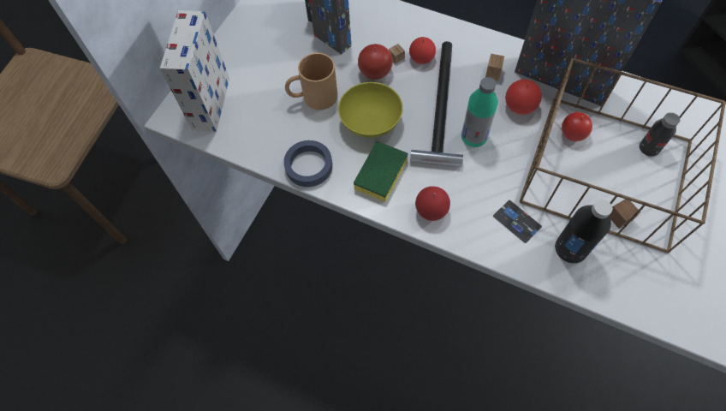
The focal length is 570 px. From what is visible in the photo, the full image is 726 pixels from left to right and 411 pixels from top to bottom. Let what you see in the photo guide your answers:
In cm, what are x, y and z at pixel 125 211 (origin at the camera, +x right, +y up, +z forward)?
(-88.3, -2.4, 211.3)

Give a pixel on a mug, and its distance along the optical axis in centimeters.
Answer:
(316, 90), 122.9 centimeters

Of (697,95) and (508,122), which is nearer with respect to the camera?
(697,95)

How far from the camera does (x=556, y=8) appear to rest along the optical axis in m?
1.123

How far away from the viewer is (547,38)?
3.918 ft

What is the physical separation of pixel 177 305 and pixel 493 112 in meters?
1.317

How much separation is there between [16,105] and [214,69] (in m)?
0.932

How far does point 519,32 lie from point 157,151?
1.707m

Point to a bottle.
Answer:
(659, 134)

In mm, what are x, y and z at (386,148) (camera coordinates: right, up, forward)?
(50, 121, 1207)

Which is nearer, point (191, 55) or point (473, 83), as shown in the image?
point (191, 55)

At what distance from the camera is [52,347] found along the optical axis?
189.3cm

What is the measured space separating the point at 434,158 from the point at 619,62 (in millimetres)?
418

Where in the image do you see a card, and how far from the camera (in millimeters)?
(517, 221), 1152 millimeters

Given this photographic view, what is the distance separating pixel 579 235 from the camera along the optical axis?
101.5 cm

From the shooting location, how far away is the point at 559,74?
126.1cm

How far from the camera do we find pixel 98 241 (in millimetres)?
2061

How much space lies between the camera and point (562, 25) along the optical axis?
114.9 centimetres

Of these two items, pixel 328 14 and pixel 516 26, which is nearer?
pixel 328 14

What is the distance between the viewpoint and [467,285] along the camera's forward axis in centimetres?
194.8
